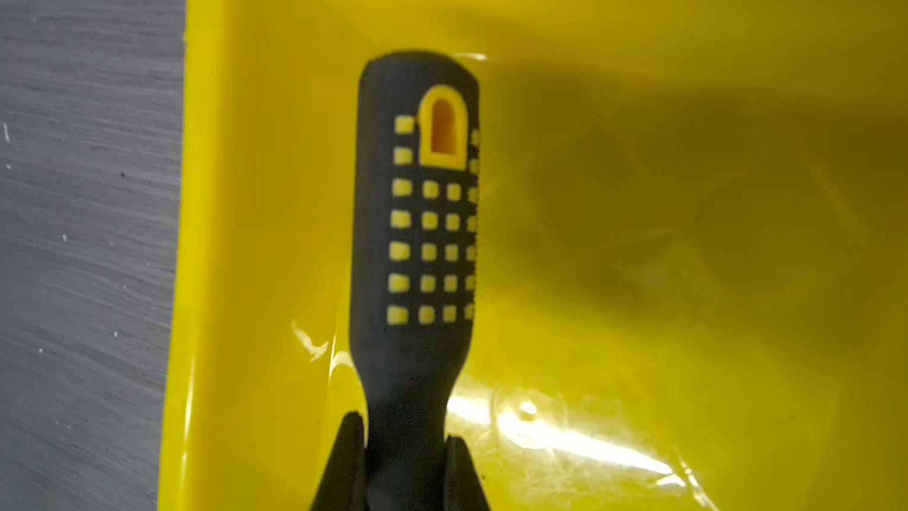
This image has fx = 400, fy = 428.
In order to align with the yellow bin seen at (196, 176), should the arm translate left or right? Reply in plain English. To line up with the yellow bin seen at (196, 176), the gripper must shift left.
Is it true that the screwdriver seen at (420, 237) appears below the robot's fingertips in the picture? No.
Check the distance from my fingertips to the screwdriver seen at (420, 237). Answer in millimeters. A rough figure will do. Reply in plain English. The separation between the fingertips and the screwdriver seen at (420, 237) measures 53 mm.
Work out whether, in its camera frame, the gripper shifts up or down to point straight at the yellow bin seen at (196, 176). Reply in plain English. In the camera picture, the vertical way to aim at the yellow bin seen at (196, 176) is up.
